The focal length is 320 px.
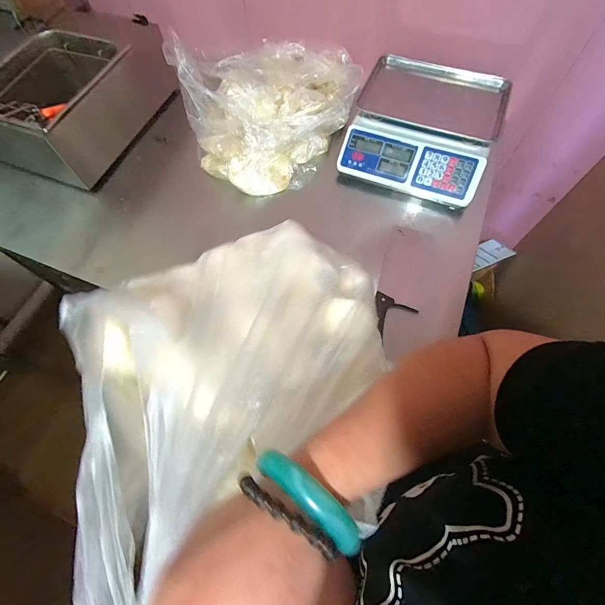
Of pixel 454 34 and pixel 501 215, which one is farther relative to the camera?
pixel 501 215

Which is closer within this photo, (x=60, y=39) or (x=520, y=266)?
(x=60, y=39)

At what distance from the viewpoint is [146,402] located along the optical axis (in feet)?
0.834

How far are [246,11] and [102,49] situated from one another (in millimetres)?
376

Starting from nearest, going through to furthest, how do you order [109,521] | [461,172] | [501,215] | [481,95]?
1. [109,521]
2. [461,172]
3. [481,95]
4. [501,215]

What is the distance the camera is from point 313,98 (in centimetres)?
78.0

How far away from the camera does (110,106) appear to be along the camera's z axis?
2.923 feet

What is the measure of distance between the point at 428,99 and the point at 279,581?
0.960m

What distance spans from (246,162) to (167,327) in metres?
0.523

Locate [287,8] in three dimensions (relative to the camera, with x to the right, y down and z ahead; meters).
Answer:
(-0.040, -0.761, 0.835)

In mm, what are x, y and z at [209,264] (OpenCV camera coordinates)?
(-128, -53, 444)

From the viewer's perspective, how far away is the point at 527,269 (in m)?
1.060

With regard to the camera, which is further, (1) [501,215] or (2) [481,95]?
(1) [501,215]

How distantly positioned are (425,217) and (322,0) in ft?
2.016

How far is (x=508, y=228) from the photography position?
1093mm

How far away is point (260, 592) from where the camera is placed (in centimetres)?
13.2

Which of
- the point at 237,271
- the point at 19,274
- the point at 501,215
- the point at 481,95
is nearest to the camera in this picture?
the point at 237,271

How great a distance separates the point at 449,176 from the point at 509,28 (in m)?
0.416

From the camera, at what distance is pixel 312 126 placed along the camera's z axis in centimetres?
70.2

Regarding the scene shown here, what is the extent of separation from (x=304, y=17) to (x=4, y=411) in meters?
1.658

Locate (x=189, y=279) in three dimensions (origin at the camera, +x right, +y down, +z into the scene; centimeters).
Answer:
(-14.6, -2.9, 41.7)

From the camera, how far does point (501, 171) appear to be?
1.006 metres

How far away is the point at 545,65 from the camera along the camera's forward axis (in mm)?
776
